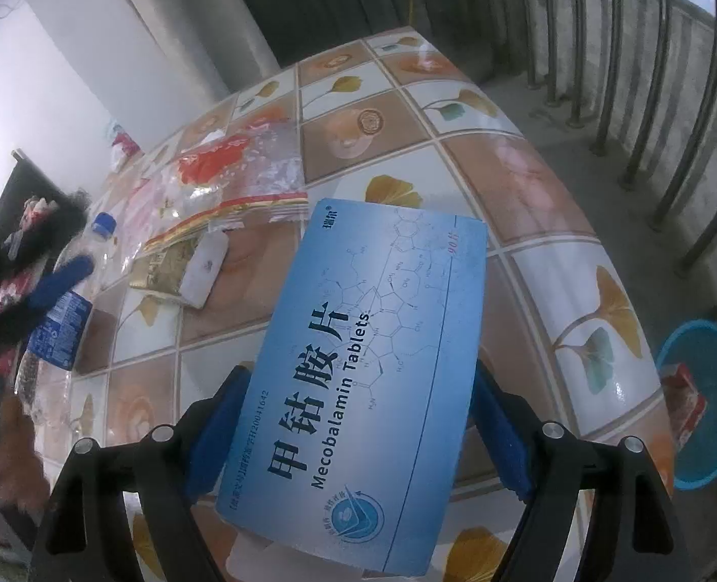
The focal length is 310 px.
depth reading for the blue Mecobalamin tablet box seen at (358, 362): 8.8 cm.
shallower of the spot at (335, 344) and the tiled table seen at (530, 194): The spot at (335, 344).
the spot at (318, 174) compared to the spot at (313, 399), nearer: The spot at (313, 399).
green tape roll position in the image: Green tape roll not visible.
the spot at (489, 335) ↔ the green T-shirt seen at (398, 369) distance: Not in frame.
